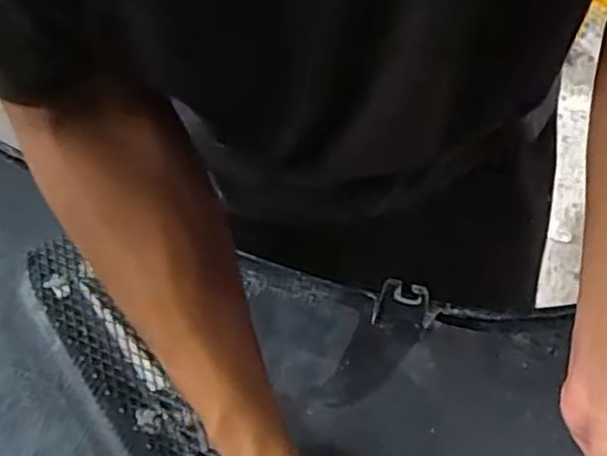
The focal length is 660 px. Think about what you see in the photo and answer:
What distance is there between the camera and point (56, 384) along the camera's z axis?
18.74 inches

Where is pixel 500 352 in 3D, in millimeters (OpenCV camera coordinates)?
(151, 95, 509)

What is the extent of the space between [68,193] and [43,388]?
0.707 feet

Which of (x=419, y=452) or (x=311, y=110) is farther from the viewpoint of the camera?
(x=419, y=452)

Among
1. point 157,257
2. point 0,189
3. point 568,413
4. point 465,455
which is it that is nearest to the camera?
point 157,257

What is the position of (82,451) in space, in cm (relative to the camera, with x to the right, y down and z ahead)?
(-15.5, 15.7, 45.8)

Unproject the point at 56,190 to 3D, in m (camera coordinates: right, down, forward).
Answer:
(-0.123, -0.018, 0.323)

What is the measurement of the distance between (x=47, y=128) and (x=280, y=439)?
201 mm

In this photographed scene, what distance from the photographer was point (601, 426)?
35.3 cm

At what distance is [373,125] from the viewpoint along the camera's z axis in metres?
0.367

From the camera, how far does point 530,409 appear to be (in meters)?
0.476

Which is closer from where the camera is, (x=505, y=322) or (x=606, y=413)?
(x=606, y=413)

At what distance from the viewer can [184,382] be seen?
1.151 ft

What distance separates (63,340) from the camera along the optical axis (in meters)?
0.491

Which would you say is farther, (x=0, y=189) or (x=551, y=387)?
(x=0, y=189)

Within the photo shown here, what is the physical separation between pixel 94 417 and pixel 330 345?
185mm

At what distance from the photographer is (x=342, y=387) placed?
0.499 meters

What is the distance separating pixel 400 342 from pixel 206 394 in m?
0.212

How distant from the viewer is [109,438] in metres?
0.464

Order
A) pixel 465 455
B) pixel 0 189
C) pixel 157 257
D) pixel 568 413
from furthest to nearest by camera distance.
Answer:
pixel 0 189, pixel 465 455, pixel 568 413, pixel 157 257

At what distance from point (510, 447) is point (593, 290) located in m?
0.158

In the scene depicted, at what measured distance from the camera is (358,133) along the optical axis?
373 mm

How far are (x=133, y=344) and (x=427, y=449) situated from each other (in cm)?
23.1
